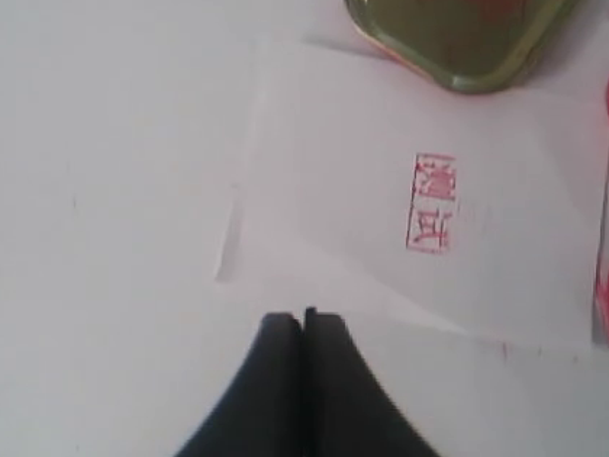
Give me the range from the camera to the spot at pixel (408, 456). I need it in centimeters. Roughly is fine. 8 centimeters
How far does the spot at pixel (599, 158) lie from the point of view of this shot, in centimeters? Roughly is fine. 29 centimeters
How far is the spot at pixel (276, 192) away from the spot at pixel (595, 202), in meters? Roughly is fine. 0.13 meters
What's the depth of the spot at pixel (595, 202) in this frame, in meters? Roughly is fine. 0.28 meters
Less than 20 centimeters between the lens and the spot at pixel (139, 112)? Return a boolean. false
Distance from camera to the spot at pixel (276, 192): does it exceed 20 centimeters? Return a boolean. true
